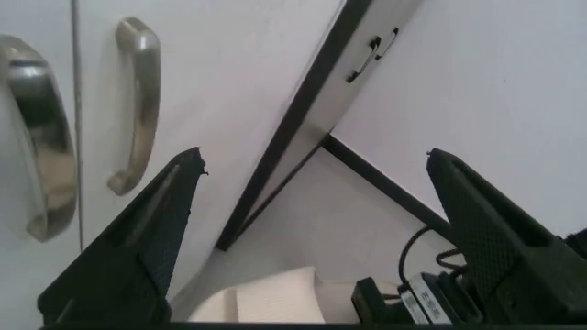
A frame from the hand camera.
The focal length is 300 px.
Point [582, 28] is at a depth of 67.1 centimetres.
